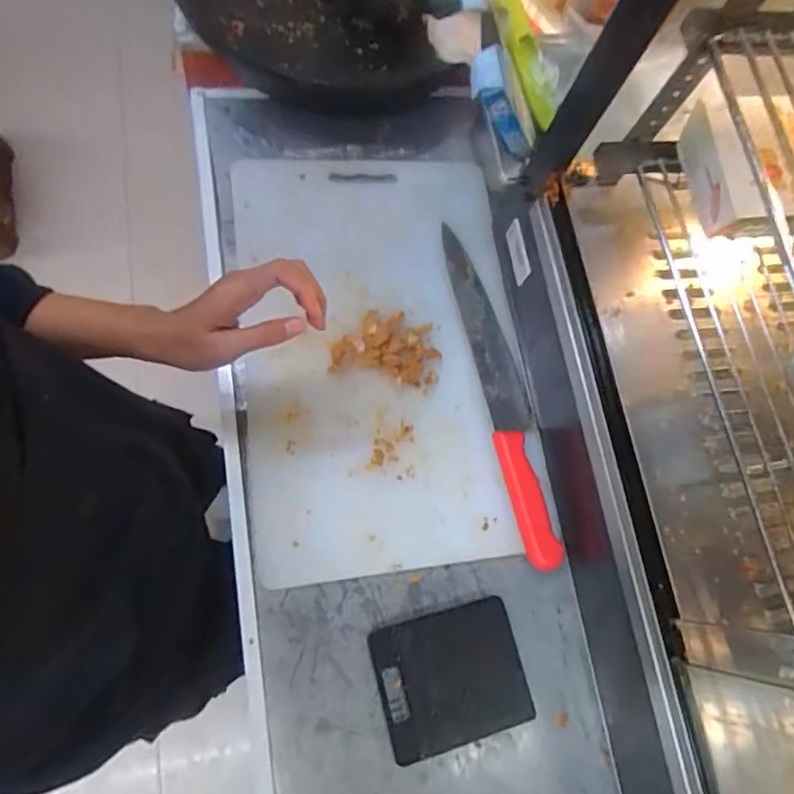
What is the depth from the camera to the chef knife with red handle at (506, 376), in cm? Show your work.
Edge pixels: (449, 226), (542, 571)
Physical size parallel to the image plane ≈ 36.1 cm
Size in pixels = √((542 - 449)² + (571 - 226)²) = 357 px
Focal length ≈ 570 px
Distance = focal length · physical size / size in pixels = 570 · 36.1 / 357 = 57.6 cm
